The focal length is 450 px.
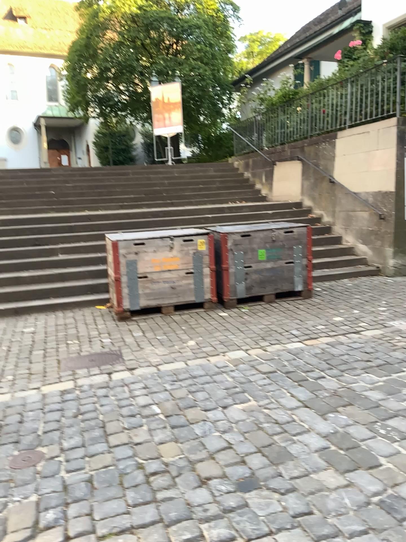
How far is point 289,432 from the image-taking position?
2.55m

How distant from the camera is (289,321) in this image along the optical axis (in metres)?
4.75

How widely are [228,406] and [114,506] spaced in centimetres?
108

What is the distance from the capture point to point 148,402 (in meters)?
3.01

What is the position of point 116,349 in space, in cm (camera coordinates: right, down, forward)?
(-78, 77, 409)

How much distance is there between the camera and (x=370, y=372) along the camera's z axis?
10.8 feet

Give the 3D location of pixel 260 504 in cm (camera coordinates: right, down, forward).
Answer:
(25, 104, 195)

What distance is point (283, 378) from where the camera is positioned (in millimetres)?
3275

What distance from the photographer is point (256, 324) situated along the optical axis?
4742 mm

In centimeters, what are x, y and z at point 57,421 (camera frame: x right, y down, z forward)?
(-91, 98, 283)

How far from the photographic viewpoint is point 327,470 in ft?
7.09

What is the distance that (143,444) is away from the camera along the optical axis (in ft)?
8.18

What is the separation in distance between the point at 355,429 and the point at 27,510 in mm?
1716

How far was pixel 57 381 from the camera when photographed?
3463 mm

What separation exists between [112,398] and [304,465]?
4.71 feet

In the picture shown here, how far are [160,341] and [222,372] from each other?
99cm

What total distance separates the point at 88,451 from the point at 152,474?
0.46 m
